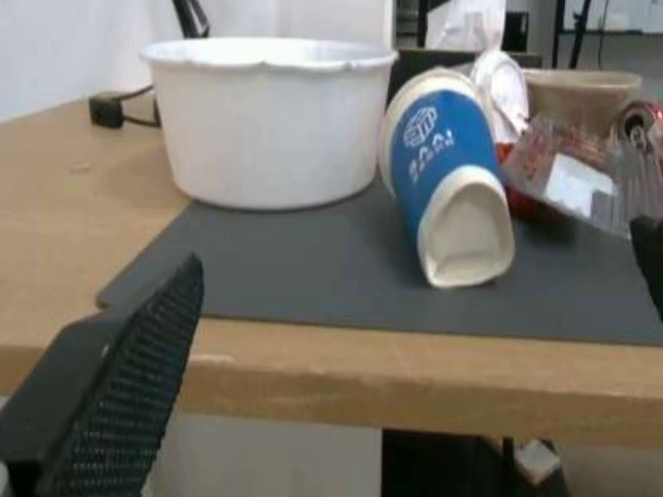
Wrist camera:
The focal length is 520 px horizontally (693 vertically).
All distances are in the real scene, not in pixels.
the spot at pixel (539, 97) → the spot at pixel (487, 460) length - 0.82 meters
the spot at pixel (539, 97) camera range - 0.54 meters
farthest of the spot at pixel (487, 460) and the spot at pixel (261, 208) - the spot at pixel (487, 460)
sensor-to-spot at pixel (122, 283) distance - 0.31 meters
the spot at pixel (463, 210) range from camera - 0.29 meters
